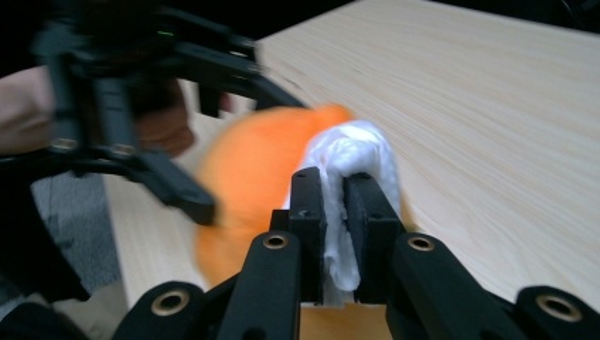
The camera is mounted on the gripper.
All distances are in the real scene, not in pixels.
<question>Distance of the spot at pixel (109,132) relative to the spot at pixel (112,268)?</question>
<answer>1.171 m</answer>
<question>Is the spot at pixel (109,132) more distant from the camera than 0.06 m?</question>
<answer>Yes</answer>
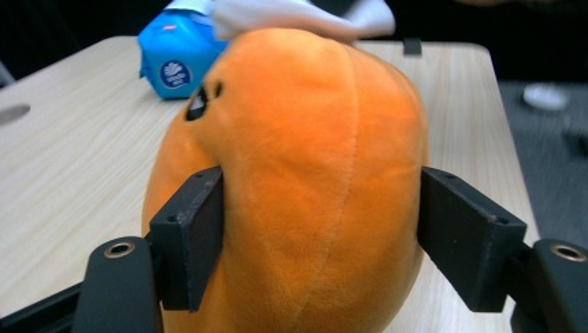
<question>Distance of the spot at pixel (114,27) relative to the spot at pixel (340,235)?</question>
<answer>1.487 m</answer>
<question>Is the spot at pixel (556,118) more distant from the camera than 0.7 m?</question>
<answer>Yes</answer>
